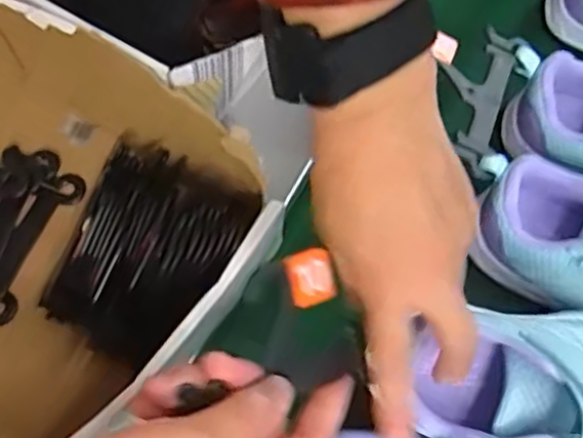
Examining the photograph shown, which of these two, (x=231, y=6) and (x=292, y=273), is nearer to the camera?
(x=292, y=273)

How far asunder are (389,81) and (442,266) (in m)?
0.080

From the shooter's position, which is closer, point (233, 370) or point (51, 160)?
point (233, 370)

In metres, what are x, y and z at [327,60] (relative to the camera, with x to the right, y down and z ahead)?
(0.017, -0.074, 0.329)

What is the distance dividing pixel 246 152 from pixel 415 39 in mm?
106

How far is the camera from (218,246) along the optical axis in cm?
35.2

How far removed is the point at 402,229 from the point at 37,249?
248 mm

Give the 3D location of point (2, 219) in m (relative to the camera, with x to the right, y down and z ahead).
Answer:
(-0.179, 0.000, 0.442)

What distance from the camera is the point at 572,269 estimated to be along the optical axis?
1.279 ft

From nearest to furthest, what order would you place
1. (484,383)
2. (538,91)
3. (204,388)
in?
(204,388), (484,383), (538,91)

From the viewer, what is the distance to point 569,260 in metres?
0.389

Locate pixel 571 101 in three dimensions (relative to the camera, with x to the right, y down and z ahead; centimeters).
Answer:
(19.4, -8.1, 48.0)

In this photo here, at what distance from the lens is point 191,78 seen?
0.397 metres

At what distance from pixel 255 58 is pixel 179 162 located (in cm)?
7.7

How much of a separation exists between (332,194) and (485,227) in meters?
0.159

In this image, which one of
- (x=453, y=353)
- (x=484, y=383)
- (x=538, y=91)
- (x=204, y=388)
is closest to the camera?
(x=204, y=388)

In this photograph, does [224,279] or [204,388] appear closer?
[204,388]

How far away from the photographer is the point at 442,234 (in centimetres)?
29.6

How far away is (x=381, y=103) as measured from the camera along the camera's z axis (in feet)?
0.945

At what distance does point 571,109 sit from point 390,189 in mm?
255

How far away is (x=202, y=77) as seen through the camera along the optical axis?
1.337 feet

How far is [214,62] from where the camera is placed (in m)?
0.402

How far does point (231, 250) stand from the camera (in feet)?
1.165
